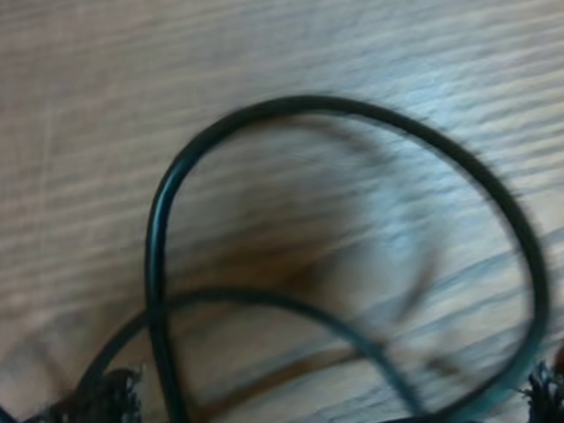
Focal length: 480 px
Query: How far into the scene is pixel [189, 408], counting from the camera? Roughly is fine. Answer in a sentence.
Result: The camera sees pixel [189, 408] at a depth of 14 cm.
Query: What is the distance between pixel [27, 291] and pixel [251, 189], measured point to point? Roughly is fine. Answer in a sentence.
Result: The distance of pixel [27, 291] from pixel [251, 189] is about 7 cm.
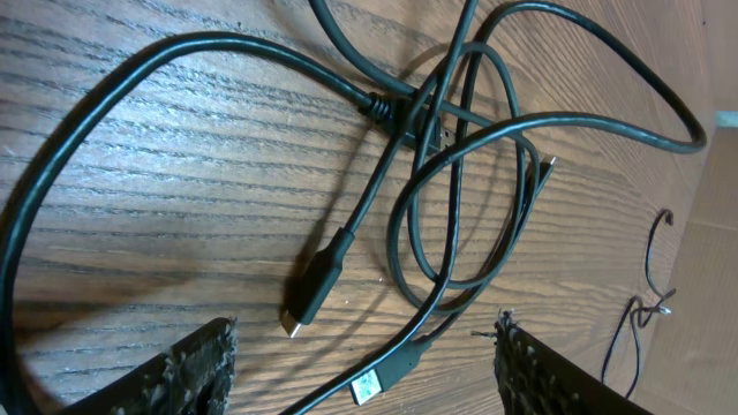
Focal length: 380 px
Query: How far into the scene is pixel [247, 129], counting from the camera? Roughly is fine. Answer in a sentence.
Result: The camera sees pixel [247, 129] at a depth of 11 cm.
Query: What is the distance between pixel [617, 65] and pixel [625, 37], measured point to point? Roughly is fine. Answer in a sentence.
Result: The distance of pixel [617, 65] from pixel [625, 37] is about 2 cm.
